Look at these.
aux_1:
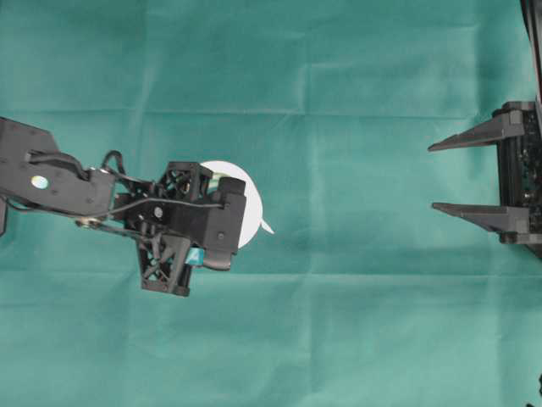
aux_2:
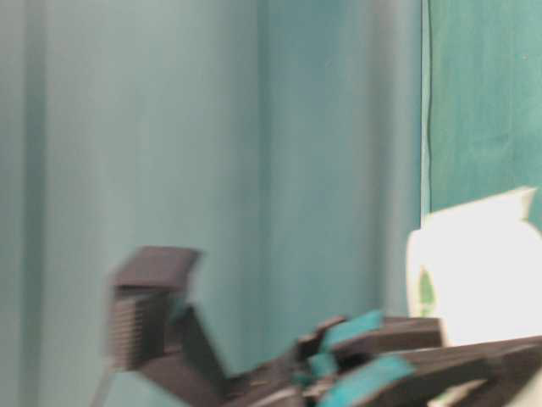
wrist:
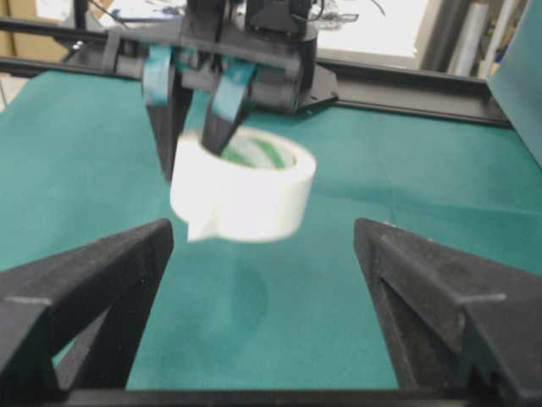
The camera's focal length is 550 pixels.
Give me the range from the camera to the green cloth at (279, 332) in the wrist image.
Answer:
41.9 centimeters, roughly.
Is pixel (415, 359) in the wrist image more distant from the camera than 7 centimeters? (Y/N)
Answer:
Y
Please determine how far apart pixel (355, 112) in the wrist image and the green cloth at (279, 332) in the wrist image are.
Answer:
approx 44.1 centimeters
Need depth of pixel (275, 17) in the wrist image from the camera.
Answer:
About 73.5 centimeters from the camera.
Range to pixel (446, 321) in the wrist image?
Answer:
Somewhere near 9.7 centimeters.
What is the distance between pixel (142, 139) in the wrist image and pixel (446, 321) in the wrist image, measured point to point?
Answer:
~58.6 centimeters
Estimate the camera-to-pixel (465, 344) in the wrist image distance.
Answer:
Its depth is about 9.0 centimeters.
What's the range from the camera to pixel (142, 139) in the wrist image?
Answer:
64.5 centimeters.
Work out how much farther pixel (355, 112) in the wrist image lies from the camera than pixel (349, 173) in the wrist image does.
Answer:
Approximately 14.4 centimeters.
